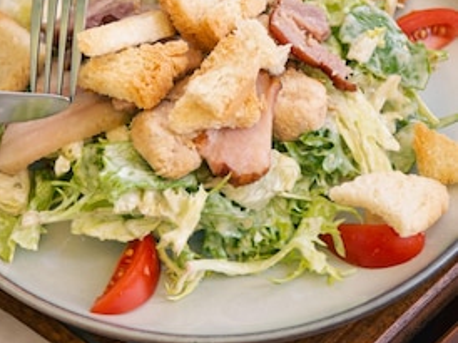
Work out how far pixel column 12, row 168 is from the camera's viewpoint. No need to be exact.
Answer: 28 inches
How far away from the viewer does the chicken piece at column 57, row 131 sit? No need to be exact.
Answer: 28 inches
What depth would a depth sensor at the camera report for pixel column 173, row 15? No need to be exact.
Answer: 29 inches
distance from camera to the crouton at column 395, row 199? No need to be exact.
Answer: 26 inches
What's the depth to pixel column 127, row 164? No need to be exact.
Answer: 28 inches
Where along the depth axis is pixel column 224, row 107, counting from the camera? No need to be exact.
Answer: 27 inches
